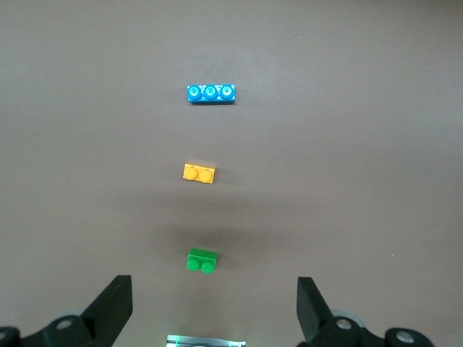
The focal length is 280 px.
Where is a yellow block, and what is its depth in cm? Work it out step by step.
Position in the image: (193, 173)
Edge pixels: (183, 170), (213, 175)
Apparent size = sqrt((213 - 183)^2 + (175 - 170)^2) = 30 px
Actual size: about 6.2 cm
Distance from the camera = focal length * actual size / apparent size = 280 * 6.2 / 30 = 57.9 cm
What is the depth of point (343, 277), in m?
0.665
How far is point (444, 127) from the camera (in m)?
0.605
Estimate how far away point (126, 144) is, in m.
0.609
